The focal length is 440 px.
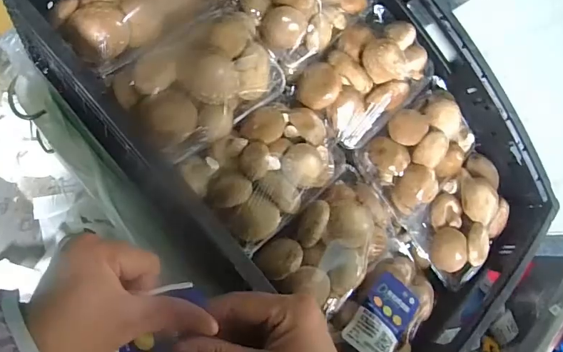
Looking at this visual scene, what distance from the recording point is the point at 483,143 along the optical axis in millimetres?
574

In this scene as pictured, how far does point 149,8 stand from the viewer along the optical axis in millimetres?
418

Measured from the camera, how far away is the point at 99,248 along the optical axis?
221mm

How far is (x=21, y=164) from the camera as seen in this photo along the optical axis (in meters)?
1.09

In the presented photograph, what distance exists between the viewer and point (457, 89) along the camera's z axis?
550 millimetres

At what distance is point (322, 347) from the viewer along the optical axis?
0.25 metres

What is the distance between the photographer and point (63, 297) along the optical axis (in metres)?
0.20

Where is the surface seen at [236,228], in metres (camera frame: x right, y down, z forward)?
(-0.043, 0.051, 0.421)

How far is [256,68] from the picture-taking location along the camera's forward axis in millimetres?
435

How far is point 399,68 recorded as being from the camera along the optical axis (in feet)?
1.58

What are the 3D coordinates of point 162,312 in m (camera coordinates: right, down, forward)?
(-0.065, 0.076, 0.230)
